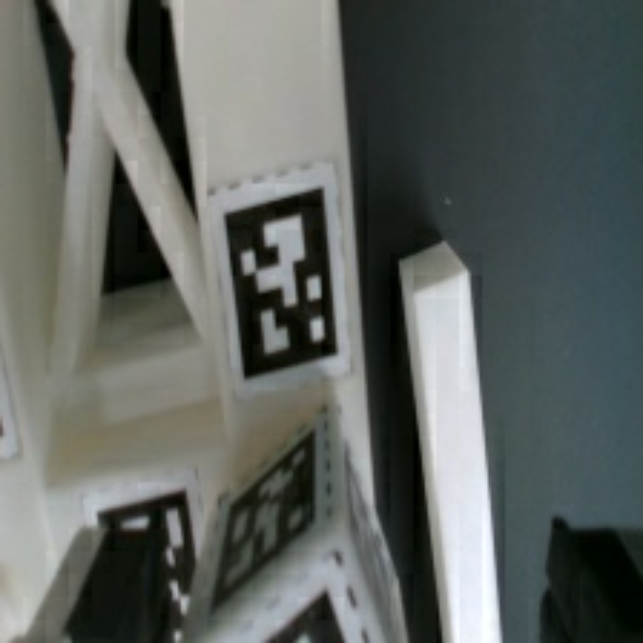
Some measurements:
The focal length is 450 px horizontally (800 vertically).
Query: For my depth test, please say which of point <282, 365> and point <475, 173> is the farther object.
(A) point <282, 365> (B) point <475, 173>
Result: (B)
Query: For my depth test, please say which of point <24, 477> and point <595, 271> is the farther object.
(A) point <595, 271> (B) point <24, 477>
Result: (A)
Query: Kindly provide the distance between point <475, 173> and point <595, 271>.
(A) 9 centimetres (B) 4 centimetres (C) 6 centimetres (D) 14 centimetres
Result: (C)
